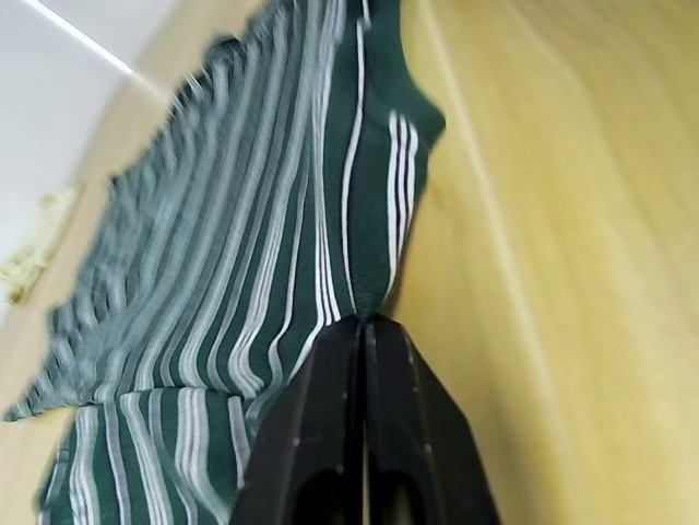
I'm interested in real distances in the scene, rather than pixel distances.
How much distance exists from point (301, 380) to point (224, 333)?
10.6 centimetres

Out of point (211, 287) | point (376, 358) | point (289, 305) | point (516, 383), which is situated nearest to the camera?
point (376, 358)

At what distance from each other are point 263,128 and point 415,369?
0.727ft

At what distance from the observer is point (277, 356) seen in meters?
0.129

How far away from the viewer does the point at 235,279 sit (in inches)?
6.87

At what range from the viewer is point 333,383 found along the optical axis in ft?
0.213

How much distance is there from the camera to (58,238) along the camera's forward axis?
1.788 feet

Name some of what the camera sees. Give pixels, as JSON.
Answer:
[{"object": "T-shirt", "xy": [328, 219]}]

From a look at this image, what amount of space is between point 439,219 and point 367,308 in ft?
0.135

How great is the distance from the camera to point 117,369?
217 millimetres

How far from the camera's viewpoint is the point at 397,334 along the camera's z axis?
0.258 ft

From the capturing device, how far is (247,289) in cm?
16.3

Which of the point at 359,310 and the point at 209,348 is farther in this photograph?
the point at 209,348

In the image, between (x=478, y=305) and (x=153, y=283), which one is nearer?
(x=478, y=305)

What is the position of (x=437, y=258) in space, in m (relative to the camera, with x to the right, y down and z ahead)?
(0.028, -0.009, 0.113)

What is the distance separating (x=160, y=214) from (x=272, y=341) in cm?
25.0

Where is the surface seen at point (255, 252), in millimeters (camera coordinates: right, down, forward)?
(-52, -17, 172)

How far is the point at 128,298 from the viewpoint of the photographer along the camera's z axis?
26.2cm
